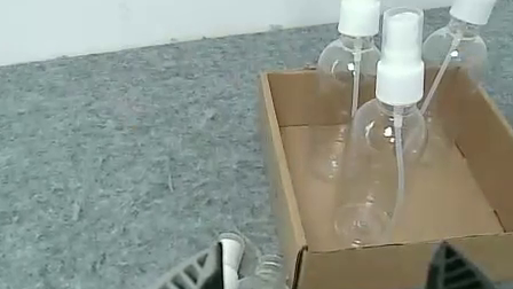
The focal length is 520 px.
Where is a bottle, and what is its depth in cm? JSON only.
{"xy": [387, 137], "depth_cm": 26.7}
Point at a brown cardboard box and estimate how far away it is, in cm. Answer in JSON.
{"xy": [483, 196], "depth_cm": 36.3}
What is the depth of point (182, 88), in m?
0.436
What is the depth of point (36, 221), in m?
0.329
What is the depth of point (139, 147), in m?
0.383
